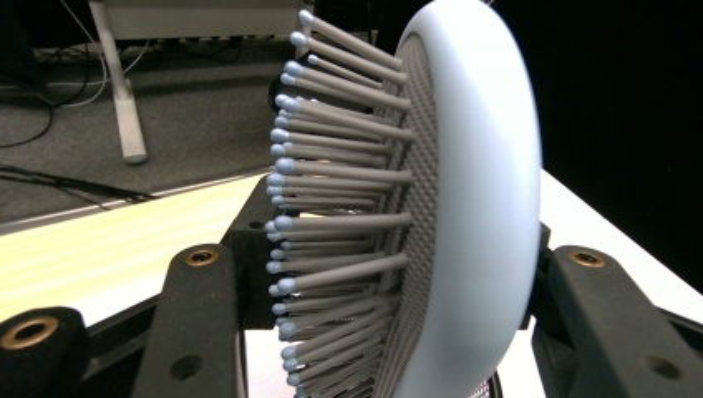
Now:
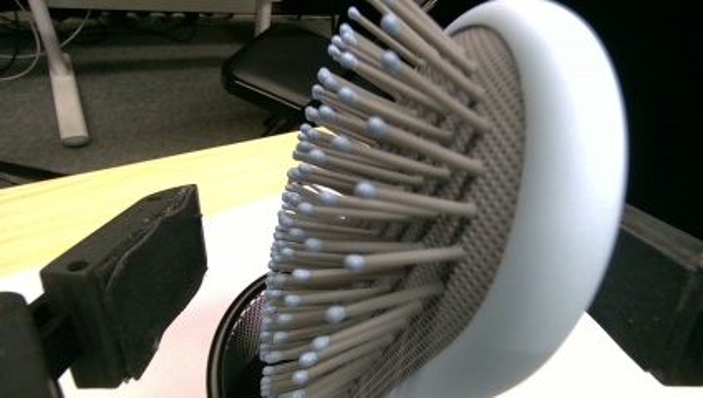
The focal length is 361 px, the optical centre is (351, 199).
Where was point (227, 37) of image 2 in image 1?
[269, 56]
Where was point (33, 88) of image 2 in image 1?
[100, 112]
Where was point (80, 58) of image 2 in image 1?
[138, 83]
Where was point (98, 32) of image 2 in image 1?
[154, 58]
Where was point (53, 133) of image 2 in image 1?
[117, 152]
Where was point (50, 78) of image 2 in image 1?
[114, 102]
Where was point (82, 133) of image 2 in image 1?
[141, 152]
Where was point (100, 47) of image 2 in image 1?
[156, 71]
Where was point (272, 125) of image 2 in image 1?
hidden
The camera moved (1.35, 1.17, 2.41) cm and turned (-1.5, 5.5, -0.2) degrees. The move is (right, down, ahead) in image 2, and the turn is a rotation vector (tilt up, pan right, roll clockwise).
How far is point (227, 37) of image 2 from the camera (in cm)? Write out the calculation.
Match in image 1: (269, 56)
Lens distortion: small
With the camera's turn undone = (269, 56) rotated by (1.5, -5.5, 0.2) degrees = (231, 41)
Disparity in x = 231 - 227 = 4 px, too small to triangulate
Depth by eye: about 176.2 cm
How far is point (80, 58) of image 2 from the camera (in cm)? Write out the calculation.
Match in image 1: (138, 83)
Lens distortion: small
With the camera's turn undone = (138, 83) rotated by (1.5, -5.5, 0.2) degrees = (86, 64)
Disparity in x = 86 - 80 = 6 px, too small to triangulate
Depth by eye: about 136.3 cm
